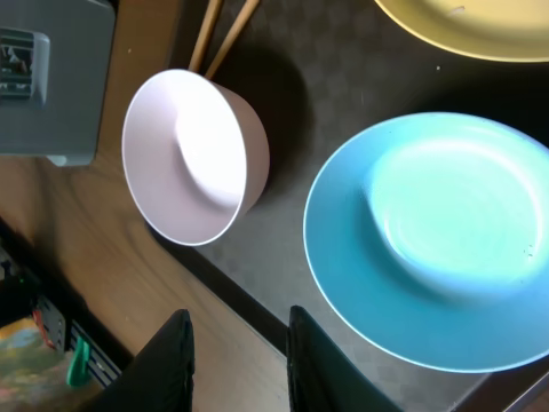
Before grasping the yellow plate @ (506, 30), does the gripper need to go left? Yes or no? No
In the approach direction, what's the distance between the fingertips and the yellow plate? 113 millimeters
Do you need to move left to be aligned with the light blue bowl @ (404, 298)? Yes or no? No
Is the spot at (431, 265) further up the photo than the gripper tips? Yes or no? Yes
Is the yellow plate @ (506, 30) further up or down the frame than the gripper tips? Up
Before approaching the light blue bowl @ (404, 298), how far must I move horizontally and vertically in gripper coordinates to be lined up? 98 millimeters right; 66 millimeters down
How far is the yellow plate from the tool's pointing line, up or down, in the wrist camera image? 74 millimeters up
